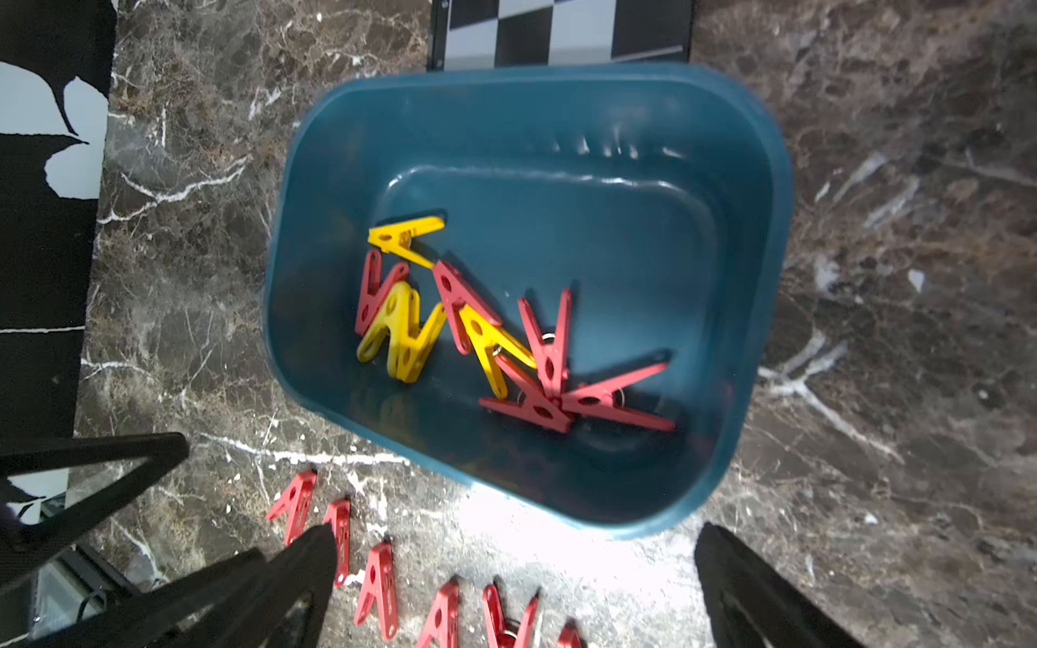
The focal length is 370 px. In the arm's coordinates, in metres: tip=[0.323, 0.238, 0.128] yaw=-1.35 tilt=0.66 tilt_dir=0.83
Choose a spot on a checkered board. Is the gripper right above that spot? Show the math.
Checkered board: pixel (484, 32)
Spot straight below the gripper: (595, 449)
Error right in the picture: about -0.055 m
Error up in the picture: about 0.212 m
Picture right, in the arm's axes = (cos(yaw), sin(yaw)) = (cos(-1.35), sin(-1.35)) = (0.219, -0.976)
Picture up, in the arm's axes = (-sin(yaw), cos(yaw)) = (0.976, 0.219)
Move = error right * picture right + error up * picture up = -0.055 * (0.219, -0.976) + 0.212 * (0.976, 0.219) = (0.195, 0.100) m
New position = tip + move = (0.323, 0.238) + (0.195, 0.100) = (0.518, 0.338) m
Length of the move = sqrt(0.195^2 + 0.100^2) = 0.219 m
Lined up (within 0.02 m)? 0.219 >= 0.02, so no
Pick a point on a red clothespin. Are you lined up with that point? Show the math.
Red clothespin: pixel (297, 495)
Spot straight below the gripper: (595, 449)
Error right in the picture: about -0.225 m
Error up in the picture: about -0.055 m
Picture right, in the arm's axes = (cos(yaw), sin(yaw)) = (cos(-1.35), sin(-1.35)) = (0.219, -0.976)
Picture up, in the arm's axes = (-sin(yaw), cos(yaw)) = (0.976, 0.219)
Move = error right * picture right + error up * picture up = -0.225 * (0.219, -0.976) + (-0.055) * (0.976, 0.219) = (-0.103, 0.208) m
New position = tip + move = (0.323, 0.238) + (-0.103, 0.208) = (0.220, 0.446) m
Length of the move = sqrt((-0.103)^2 + 0.208^2) = 0.232 m
Lined up (within 0.02 m)? 0.232 >= 0.02, so no
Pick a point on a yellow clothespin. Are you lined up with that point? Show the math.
Yellow clothespin: pixel (390, 237)
Spot straight below the gripper: (595, 449)
Error right in the picture: about -0.140 m
Error up in the picture: about 0.121 m
Picture right, in the arm's axes = (cos(yaw), sin(yaw)) = (cos(-1.35), sin(-1.35)) = (0.219, -0.976)
Picture up, in the arm's axes = (-sin(yaw), cos(yaw)) = (0.976, 0.219)
Move = error right * picture right + error up * picture up = -0.140 * (0.219, -0.976) + 0.121 * (0.976, 0.219) = (0.087, 0.163) m
New position = tip + move = (0.323, 0.238) + (0.087, 0.163) = (0.410, 0.401) m
Length of the move = sqrt(0.087^2 + 0.163^2) = 0.185 m
Lined up (within 0.02 m)? 0.185 >= 0.02, so no
